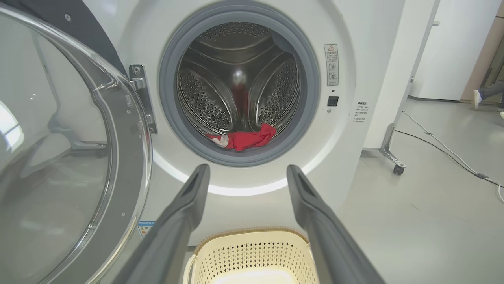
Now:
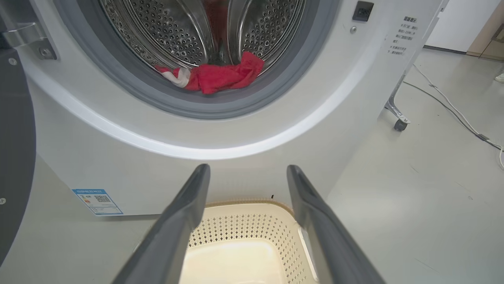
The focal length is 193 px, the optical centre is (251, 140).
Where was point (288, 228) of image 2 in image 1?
[301, 252]
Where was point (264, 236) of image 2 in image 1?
[282, 264]
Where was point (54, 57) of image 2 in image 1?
[155, 132]
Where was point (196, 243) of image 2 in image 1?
[226, 270]
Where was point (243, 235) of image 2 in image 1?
[265, 263]
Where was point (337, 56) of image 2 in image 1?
[322, 126]
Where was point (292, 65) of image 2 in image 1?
[294, 132]
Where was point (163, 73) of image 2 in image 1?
[213, 139]
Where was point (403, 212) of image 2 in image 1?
[406, 247]
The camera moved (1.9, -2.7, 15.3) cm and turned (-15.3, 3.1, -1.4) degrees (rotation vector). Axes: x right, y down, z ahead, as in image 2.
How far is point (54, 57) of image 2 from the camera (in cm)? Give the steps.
Match in image 1: (155, 132)
Lens distortion: too large to triangulate
Estimated depth ~ 22.2 cm
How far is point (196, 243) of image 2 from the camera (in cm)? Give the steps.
Match in image 1: (226, 270)
Lens distortion: small
With the camera's turn undone = (226, 270) rotated by (15.3, -3.1, 1.4) degrees = (217, 205)
Shift in y = 205 - 243 = -38 px
Pixels from centre = 205 - 140 = 65 px
Depth = (focal length * move down - pixels from centre * move ahead) / shift = (193 * (-2.7) - 65 * 15.3) / (-38) = (-521.1 - 994.5) / (-38) = -1515.6 / (-38) = 39.9 cm
